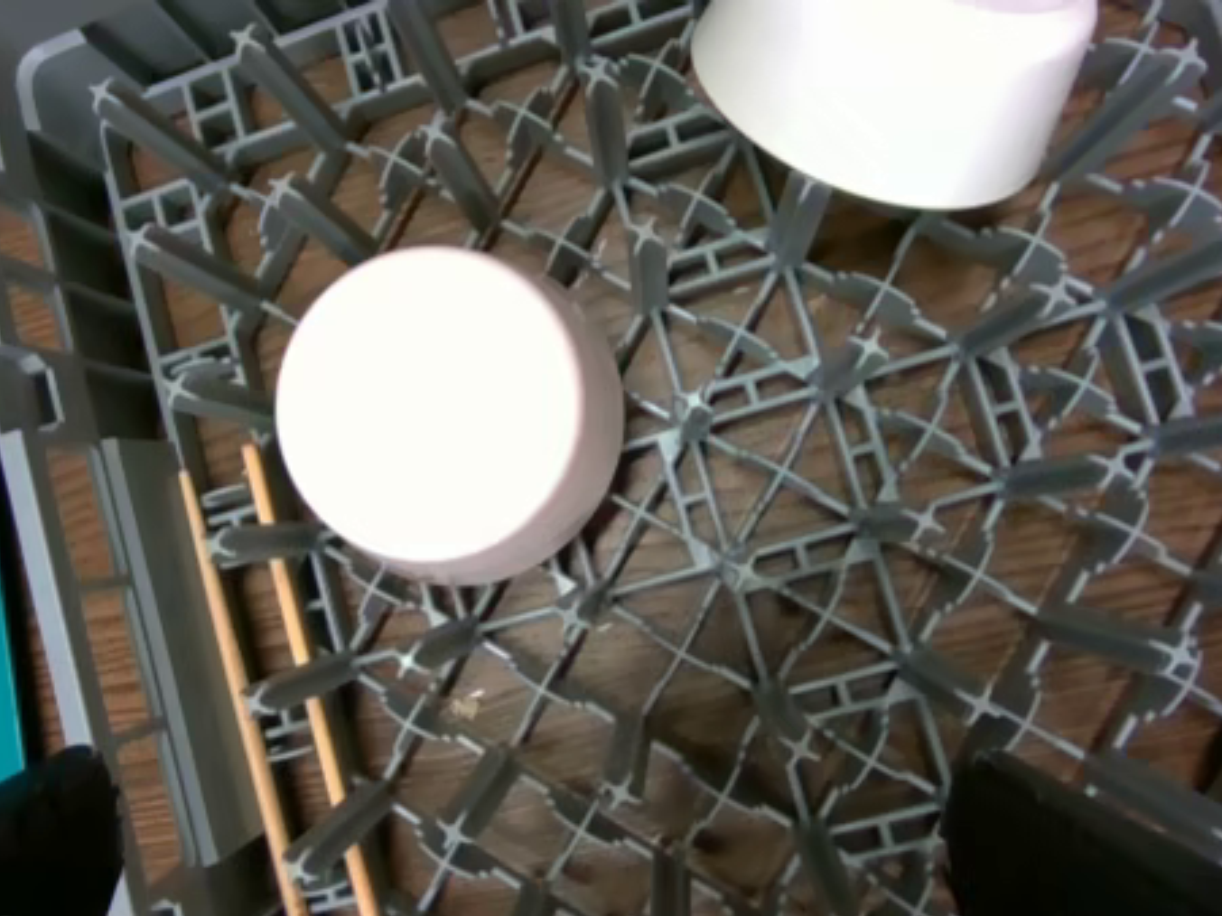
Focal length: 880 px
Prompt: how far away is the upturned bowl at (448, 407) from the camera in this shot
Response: 26.7 cm

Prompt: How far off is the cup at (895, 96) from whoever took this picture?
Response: 23.9 cm

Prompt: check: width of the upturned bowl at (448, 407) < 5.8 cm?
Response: nope

